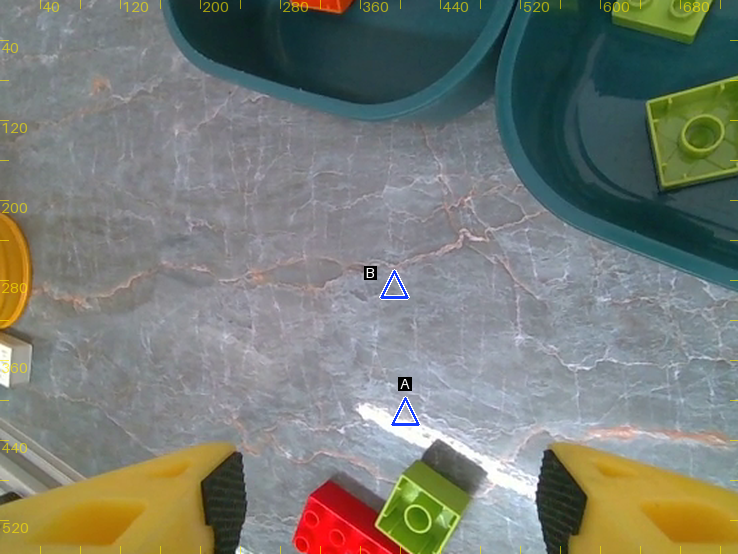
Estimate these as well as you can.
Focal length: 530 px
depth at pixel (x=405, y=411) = 26.1cm
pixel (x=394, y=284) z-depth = 26.0cm
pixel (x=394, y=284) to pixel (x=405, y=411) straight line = 6.4cm
